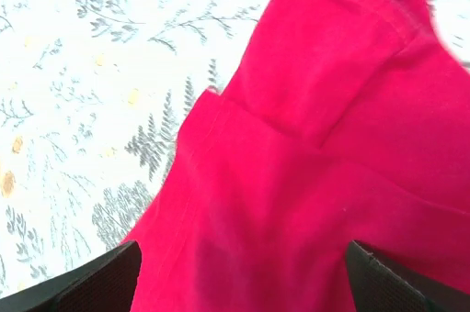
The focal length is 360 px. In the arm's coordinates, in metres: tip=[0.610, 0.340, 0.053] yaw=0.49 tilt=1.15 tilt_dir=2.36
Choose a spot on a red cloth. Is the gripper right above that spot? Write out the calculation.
Red cloth: at (349, 131)
Spot straight below the gripper: (268, 250)
Offset right in the picture ≈ 0.040 m
Offset up in the picture ≈ 0.049 m
Picture right, in the arm's axes = (cos(yaw), sin(yaw)) = (cos(0.49), sin(0.49)) = (0.882, 0.471)
Picture up, in the arm's axes = (-sin(yaw), cos(yaw)) = (-0.471, 0.882)
Move = offset right × picture right + offset up × picture up = 0.040 × (0.882, 0.471) + 0.049 × (-0.471, 0.882) = (0.012, 0.062) m
Target = tip + move = (0.610, 0.340) + (0.012, 0.062) = (0.622, 0.402) m
Length of the move = √(0.012² + 0.062²) = 0.063 m
Lined up (within 0.02 m)? 0.063 ≥ 0.02, so no
